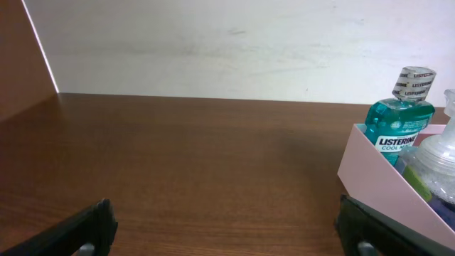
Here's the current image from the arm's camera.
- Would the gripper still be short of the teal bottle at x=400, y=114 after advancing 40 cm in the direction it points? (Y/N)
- N.
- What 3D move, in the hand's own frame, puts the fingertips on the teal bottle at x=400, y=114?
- Right 20.3 cm, down 3.1 cm, forward 17.8 cm.
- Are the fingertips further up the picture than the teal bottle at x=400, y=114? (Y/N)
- N.
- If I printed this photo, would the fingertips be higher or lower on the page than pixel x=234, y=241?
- Higher.
